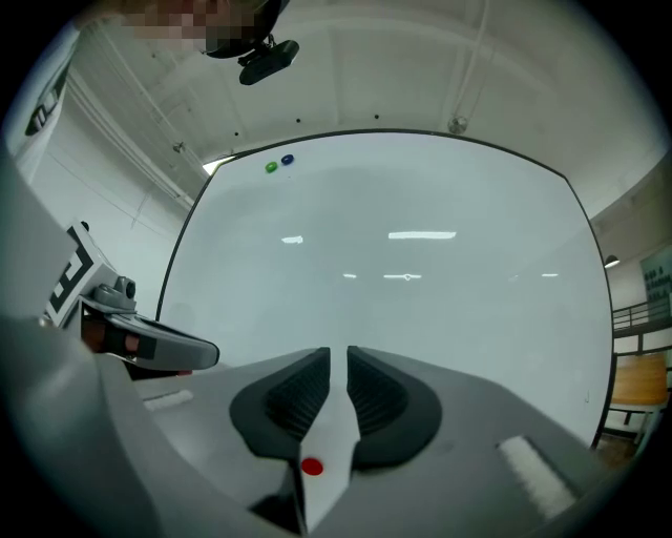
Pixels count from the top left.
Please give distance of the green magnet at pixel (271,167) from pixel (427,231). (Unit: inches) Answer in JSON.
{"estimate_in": 12.7}
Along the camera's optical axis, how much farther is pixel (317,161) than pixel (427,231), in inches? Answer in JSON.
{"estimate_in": 3.2}
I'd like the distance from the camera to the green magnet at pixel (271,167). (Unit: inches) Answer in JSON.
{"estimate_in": 11.4}
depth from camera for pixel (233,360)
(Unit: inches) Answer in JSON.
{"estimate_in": 7.3}
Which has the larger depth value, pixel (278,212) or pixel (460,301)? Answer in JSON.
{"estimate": "pixel (278,212)"}
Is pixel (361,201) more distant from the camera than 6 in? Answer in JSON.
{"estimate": true}
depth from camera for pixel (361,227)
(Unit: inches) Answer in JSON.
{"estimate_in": 8.5}
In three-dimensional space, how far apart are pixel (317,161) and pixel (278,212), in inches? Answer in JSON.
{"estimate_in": 5.3}
